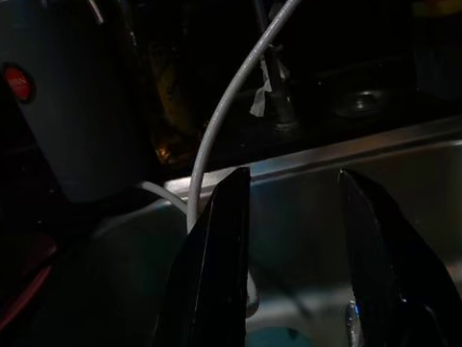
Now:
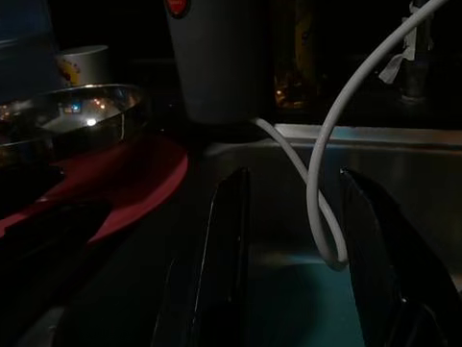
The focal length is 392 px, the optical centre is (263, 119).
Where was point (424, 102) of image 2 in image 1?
[297, 125]
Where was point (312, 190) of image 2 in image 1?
hidden
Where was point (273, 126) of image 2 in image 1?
[161, 185]
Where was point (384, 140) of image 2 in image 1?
[268, 172]
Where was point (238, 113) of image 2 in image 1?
[120, 182]
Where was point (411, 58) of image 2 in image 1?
[269, 89]
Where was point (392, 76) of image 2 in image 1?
[261, 109]
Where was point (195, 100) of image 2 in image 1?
[70, 181]
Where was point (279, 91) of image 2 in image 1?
[162, 149]
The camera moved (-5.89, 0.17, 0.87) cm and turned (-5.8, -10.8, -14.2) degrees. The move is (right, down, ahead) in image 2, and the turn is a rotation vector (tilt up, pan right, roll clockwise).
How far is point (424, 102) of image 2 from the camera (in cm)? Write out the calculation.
Match in image 1: (297, 125)
Lens distortion: small
With the camera's turn undone = (297, 125) rotated by (5.8, 10.8, 14.2) degrees = (375, 103)
Shift in x = 375 - 424 = -49 px
Pixels from centre = 375 - 263 = 112 px
Depth = (focal length * move right - pixels from centre * move ahead) / shift = (392 * (-5.89) - 112 * 0.87) / (-49) = (-2308.88 - 97.44) / (-49) = -2406.32 / (-49) = 49.1 cm
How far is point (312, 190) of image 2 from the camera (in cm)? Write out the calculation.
Match in image 1: hidden, so can't triangulate
Estimated depth ~ 35.2 cm
